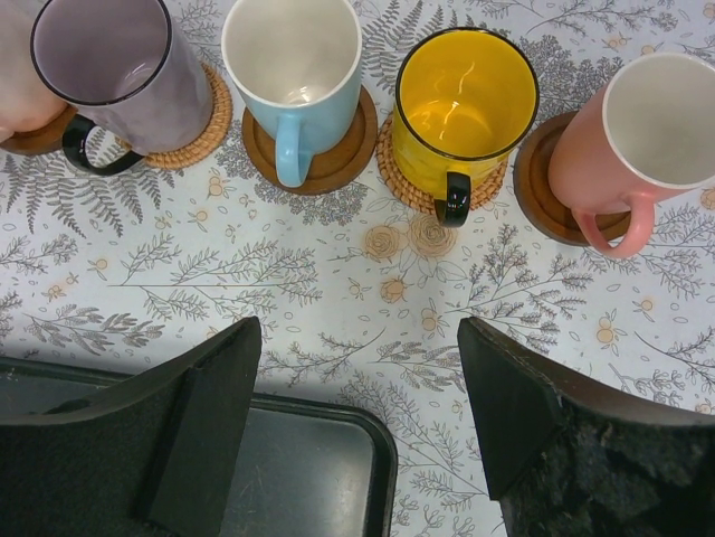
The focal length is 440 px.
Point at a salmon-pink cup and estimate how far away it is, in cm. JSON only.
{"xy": [637, 148], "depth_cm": 29.8}
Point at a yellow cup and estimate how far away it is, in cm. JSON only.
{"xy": [467, 86], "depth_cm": 32.0}
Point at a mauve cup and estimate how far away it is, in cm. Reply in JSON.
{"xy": [115, 58], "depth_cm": 32.1}
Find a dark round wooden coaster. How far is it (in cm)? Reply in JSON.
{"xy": [336, 167], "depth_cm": 34.8}
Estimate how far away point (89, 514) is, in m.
0.062
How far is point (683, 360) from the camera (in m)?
0.339
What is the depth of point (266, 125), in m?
0.280
